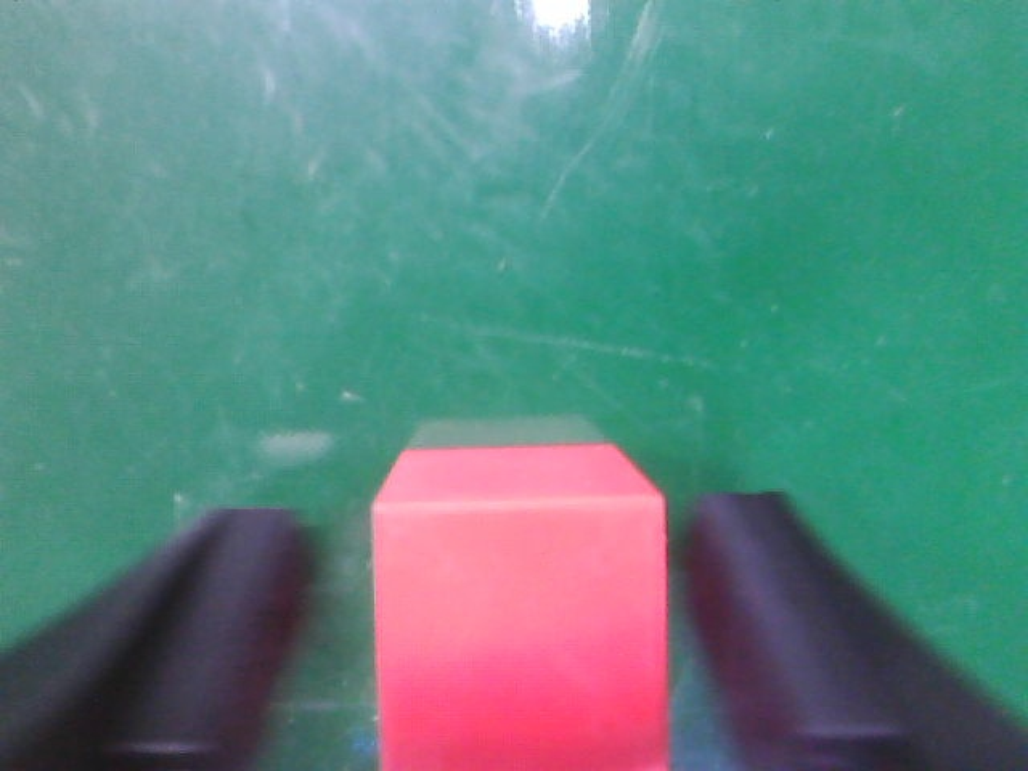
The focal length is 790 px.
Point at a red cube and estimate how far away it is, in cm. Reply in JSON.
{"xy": [522, 554], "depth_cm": 9.7}
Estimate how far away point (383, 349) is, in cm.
12.5
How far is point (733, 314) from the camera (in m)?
0.126
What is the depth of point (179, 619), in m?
0.092
